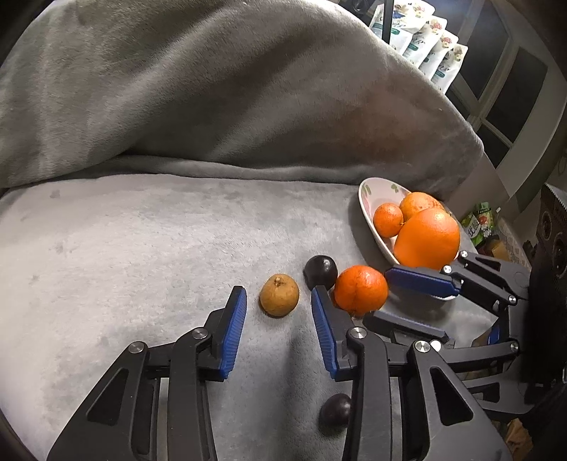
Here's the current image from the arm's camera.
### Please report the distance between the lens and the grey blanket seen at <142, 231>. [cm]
14.0 cm

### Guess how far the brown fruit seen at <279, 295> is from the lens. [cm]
12.9 cm

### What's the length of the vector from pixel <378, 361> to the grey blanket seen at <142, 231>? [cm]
16.5 cm

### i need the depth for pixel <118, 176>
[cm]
16.0 cm

